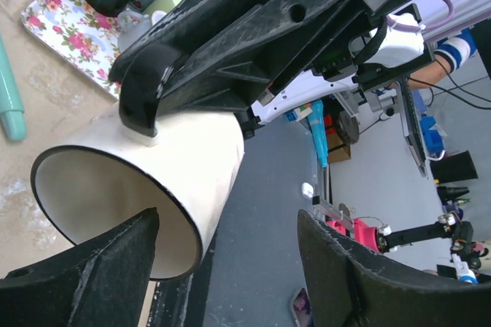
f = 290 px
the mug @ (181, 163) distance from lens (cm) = 12.4
